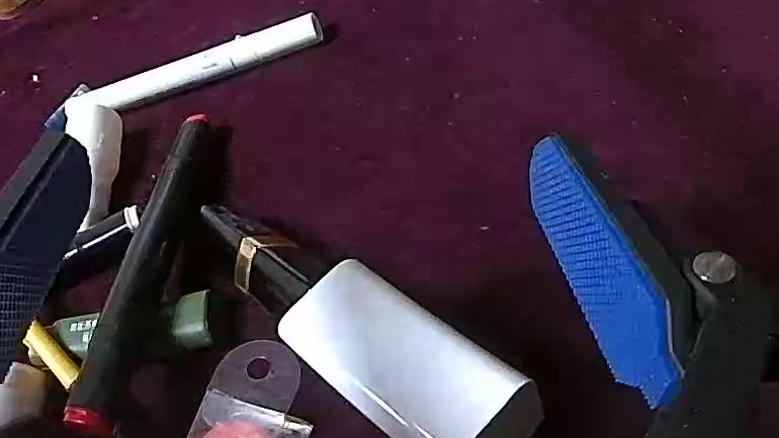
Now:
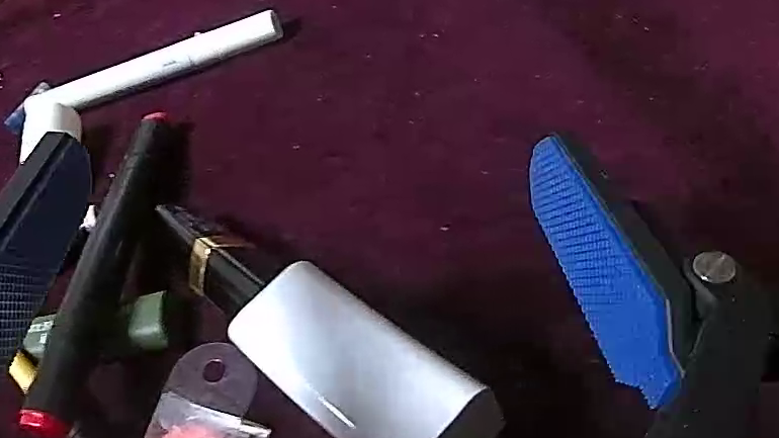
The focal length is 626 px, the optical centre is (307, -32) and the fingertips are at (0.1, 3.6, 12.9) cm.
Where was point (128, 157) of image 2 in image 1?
[171, 158]
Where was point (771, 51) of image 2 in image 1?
out of view
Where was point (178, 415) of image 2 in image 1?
[222, 411]
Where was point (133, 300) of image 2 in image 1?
[175, 300]
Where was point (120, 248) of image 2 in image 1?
[164, 248]
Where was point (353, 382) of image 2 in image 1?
[400, 377]
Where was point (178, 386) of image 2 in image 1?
[222, 384]
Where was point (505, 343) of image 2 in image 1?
[530, 341]
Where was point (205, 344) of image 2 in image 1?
[250, 342]
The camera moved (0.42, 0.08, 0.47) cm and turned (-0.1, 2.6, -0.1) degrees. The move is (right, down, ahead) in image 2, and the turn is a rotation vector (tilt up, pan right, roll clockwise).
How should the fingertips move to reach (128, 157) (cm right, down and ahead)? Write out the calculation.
Match in image 1: (171, 158)
Lens distortion: too large to triangulate
Estimated depth ≈ 23.2 cm
Right of the camera ≈ -7.1 cm
Down from the camera ≈ 7.5 cm
Offset = (right, down, depth) - fingertips = (-7.1, 7.5, 23.2) - (0.1, 3.6, 12.9) = (-7.2, 3.9, 10.3) cm
Would closing now pinch that exact spot? no
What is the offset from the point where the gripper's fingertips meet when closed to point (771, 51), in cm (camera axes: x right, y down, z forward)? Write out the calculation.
Match in image 1: out of view, so can't triangulate
Estimated depth ≈ 15.2 cm
Right of the camera ≈ 14.2 cm
Down from the camera ≈ 2.5 cm
Offset = (right, down, depth) - fingertips = (14.2, 2.5, 15.2) - (0.1, 3.6, 12.9) = (14.1, -1.1, 2.3) cm
Would closing now pinch that exact spot? no
